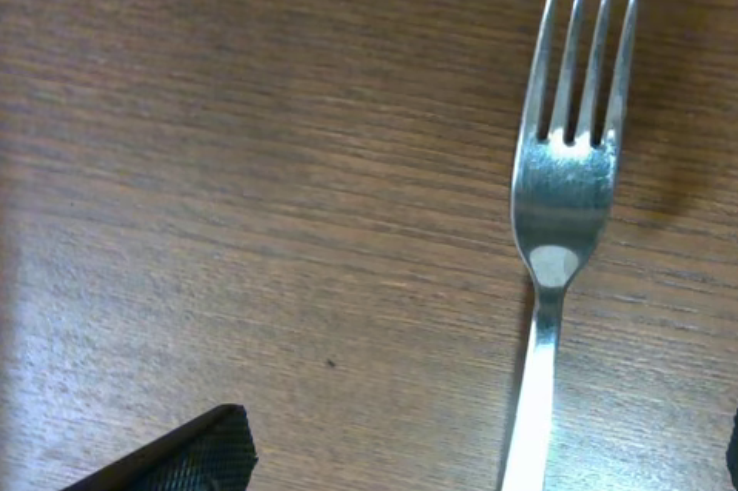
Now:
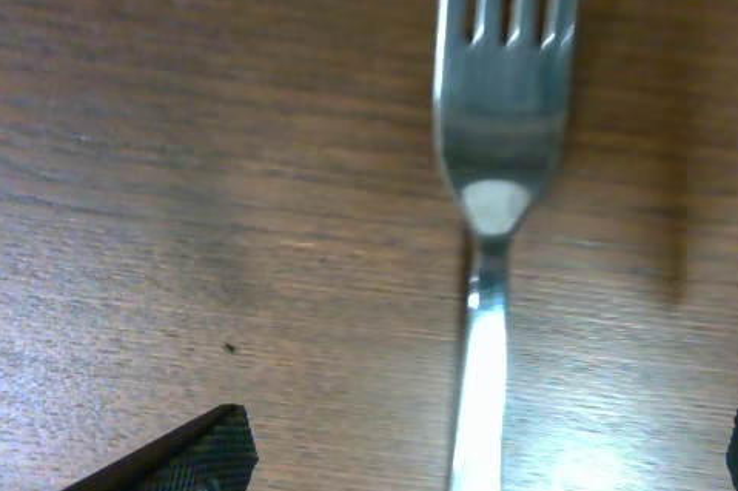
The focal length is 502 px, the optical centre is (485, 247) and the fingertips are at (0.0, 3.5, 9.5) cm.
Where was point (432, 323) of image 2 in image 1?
[494, 356]
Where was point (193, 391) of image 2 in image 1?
[295, 397]
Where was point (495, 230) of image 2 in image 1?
[552, 283]
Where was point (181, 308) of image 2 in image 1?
[296, 328]
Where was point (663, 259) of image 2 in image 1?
[688, 315]
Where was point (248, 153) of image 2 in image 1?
[364, 211]
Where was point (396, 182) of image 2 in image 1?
[476, 240]
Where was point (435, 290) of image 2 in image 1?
[499, 328]
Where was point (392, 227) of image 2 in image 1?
[469, 275]
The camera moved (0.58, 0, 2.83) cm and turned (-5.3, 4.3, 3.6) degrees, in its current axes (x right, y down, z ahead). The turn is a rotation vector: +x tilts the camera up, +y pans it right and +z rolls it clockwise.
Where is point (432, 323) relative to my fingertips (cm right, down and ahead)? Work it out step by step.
In image 1: (494, 356)
Lens distortion: small
With the camera's turn undone = (494, 356) rotated by (5.3, -4.3, -3.6) degrees = (462, 309)
Shift in x = 462 - 432 = 30 px
Pixels from centre = 462 - 485 = -23 px
Depth = (focal length · move right - pixels from centre · move ahead) / shift = (502 · 0.58 - (-23) · 2.83) / 30 = (291.16 - (-65.09)) / 30 = 356.25 / 30 = 11.9 cm
Right of the camera = (x - centre x) · depth / focal length = (432 - 485) · 11.9 / 502 = -1.3 cm
Down from the camera = (y - centre y) · depth / focal length = (323 - 247) · 11.9 / 502 = 1.8 cm
From the fingertips = (right, down, depth) - fingertips = (-1.3, 1.8, 11.9) - (0.0, 3.5, 9.5) = (-1.3, -1.7, 2.4) cm
Is that point where the fingertips would close? no
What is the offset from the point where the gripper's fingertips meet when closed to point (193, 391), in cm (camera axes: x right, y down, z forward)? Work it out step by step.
In image 1: (295, 397)
Lens distortion: small
With the camera's turn undone = (295, 397) rotated by (5.3, -4.3, -3.6) degrees = (264, 364)
Shift in x = 264 - 193 = 71 px
Pixels from centre = 264 - 485 = -221 px
Depth = (focal length · move right - pixels from centre · move ahead) / shift = (502 · 0.58 - (-221) · 2.83) / 71 = (291.16 - (-625.43)) / 71 = 916.59 / 71 = 12.9 cm
Right of the camera = (x - centre x) · depth / focal length = (193 - 485) · 12.9 / 502 = -7.5 cm
Down from the camera = (y - centre y) · depth / focal length = (391 - 247) · 12.9 / 502 = 3.7 cm
From the fingertips = (right, down, depth) - fingertips = (-7.5, 3.7, 12.9) - (0.0, 3.5, 9.5) = (-7.5, 0.2, 3.4) cm
Is that point where the fingertips would close? no
